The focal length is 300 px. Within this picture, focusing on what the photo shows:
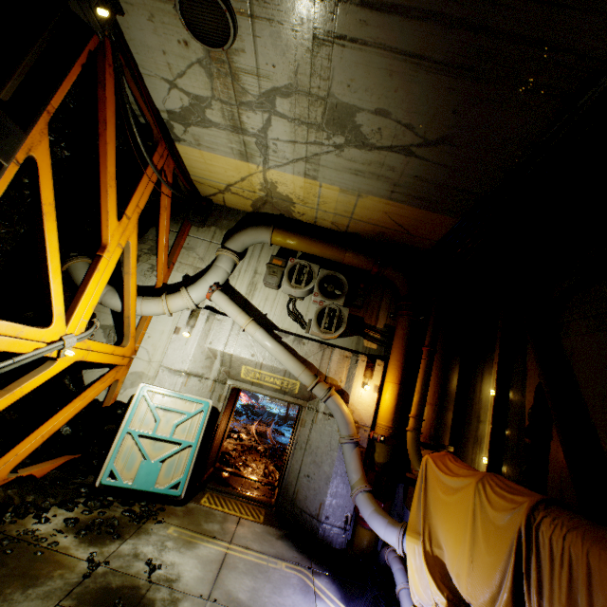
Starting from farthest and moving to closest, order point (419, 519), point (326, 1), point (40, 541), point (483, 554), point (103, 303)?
point (103, 303) > point (419, 519) > point (40, 541) > point (483, 554) > point (326, 1)

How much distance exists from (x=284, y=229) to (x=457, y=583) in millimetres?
7374

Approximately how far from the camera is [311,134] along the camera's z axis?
17.9 feet

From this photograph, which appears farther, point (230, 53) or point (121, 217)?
point (121, 217)

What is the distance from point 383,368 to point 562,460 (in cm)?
376

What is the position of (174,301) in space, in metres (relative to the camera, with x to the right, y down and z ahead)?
(-3.09, -0.06, 7.25)

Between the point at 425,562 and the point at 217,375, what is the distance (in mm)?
5442

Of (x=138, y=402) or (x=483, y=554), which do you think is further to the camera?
(x=138, y=402)

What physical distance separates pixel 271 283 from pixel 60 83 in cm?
511

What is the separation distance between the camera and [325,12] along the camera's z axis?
3662mm

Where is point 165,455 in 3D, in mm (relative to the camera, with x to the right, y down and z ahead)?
(-2826, 3117, 6215)

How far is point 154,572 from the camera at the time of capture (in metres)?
4.16

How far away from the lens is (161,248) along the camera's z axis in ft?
24.8

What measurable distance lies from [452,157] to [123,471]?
27.3 ft

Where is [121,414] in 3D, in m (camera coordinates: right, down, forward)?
(-4.22, 2.59, 7.05)

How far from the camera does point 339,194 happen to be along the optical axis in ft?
22.5

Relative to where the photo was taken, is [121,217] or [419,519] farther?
[121,217]

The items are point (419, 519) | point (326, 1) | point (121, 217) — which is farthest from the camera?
point (121, 217)

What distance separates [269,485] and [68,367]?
603 cm

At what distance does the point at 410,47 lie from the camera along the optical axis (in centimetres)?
376

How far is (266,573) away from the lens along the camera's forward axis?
484 cm

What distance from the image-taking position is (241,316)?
7359 mm

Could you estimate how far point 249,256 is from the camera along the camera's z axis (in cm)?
842
